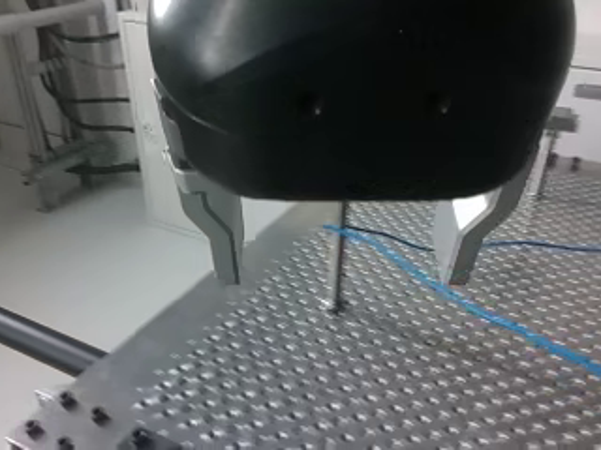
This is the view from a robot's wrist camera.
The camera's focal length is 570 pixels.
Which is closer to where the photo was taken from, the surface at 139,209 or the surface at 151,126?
The surface at 151,126.
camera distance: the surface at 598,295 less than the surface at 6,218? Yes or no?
Yes.
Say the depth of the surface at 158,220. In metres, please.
1.99 m.
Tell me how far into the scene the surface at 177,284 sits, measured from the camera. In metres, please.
1.70 m.
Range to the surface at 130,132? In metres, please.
2.16 m.
